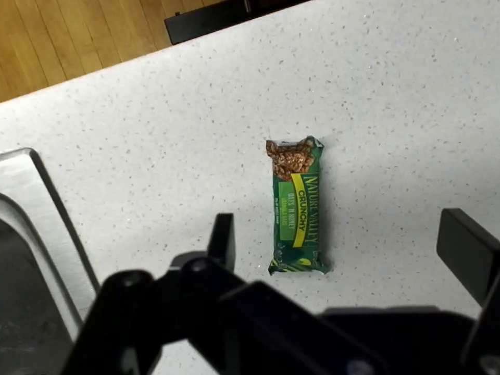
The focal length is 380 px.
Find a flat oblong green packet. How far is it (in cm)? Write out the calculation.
Location: (296, 208)
Endpoints: (293, 142), (298, 271)
Apparent size = √((298 - 293)² + (271 - 142)²) = 129 px
Actual size ≈ 11.6 cm
Distance = focal length × actual size / apparent size = 380 × 11.6 / 129 = 34.2 cm
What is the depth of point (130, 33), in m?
1.126
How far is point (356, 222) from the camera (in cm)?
35.5
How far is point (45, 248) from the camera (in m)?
0.355
